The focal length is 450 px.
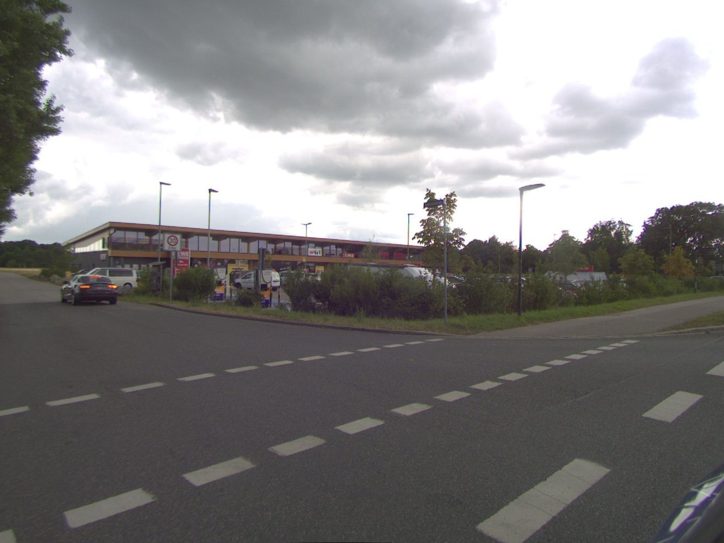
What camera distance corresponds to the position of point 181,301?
68.9 feet

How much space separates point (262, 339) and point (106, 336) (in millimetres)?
3878

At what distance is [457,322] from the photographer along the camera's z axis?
1243cm

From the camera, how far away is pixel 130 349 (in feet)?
28.6

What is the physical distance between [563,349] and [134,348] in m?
8.28

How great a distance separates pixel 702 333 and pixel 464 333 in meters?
5.37

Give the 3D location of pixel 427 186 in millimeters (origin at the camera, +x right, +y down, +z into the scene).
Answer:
(2776, -3502, 19230)

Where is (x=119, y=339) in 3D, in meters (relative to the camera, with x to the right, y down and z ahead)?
(-5.54, 1.49, 10.04)

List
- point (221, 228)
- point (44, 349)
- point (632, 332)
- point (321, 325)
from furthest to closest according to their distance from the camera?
point (221, 228) > point (321, 325) > point (632, 332) > point (44, 349)

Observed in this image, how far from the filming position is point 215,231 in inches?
2900

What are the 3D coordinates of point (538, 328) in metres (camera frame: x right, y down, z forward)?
(4.70, 1.46, 12.20)

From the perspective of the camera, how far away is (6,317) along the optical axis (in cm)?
1448

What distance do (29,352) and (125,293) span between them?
23345 millimetres

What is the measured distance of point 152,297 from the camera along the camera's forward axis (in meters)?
24.2

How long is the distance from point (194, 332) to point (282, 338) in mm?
2544

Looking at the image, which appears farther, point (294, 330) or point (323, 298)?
point (323, 298)

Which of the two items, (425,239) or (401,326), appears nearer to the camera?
(401,326)

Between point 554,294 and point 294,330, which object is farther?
point 554,294

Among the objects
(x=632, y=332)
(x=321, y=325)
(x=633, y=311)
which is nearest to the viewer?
(x=632, y=332)

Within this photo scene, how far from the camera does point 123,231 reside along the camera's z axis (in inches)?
2604

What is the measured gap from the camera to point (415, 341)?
1002 centimetres

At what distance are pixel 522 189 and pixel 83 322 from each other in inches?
545

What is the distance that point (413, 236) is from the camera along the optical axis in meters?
19.5
